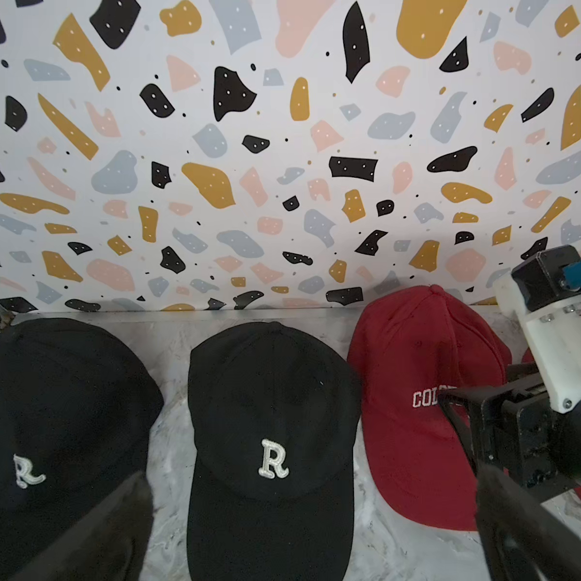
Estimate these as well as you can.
Suppose the picture is mirrored left-to-right. Is the red cap at 425,347 then to the right or left of the black cap at 274,390?
left

Which way does the red cap at 425,347 travel if it's shoved inward, toward the photo's middle, right or left?
left

